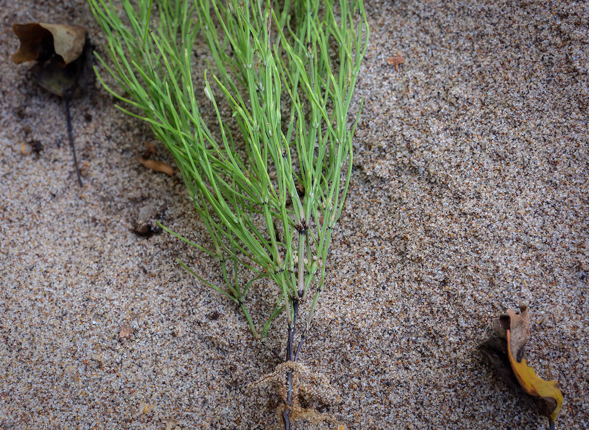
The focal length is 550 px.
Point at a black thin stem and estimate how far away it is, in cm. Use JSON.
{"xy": [71, 137], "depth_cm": 20.8}
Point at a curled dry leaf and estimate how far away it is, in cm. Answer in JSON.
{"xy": [57, 62], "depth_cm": 20.8}
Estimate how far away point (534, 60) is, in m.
0.184
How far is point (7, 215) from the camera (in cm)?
19.6
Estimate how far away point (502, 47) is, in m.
0.187
